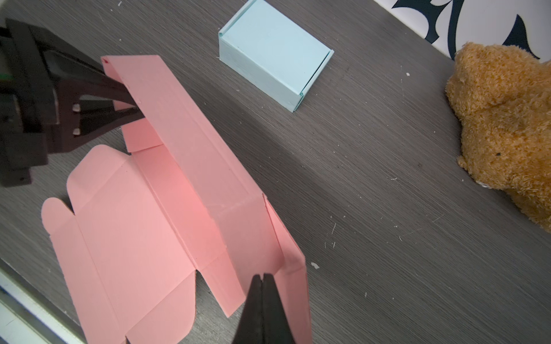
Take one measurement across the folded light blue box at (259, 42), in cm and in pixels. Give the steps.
Physical size ≈ 15.5 cm
Edge pixels: (229, 20), (313, 83)
Apparent size = sqrt((313 - 229)^2 + (83 - 20)^2) = 105 px
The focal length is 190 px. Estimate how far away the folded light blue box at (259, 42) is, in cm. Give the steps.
Depth = focal length * physical size / apparent size = 190 * 15.5 / 105 = 28.0 cm
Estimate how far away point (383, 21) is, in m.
0.401
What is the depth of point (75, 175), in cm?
23.5
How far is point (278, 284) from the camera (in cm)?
12.2
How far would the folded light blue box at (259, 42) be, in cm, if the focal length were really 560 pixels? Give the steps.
Depth = focal length * physical size / apparent size = 560 * 15.5 / 105 = 82.7 cm
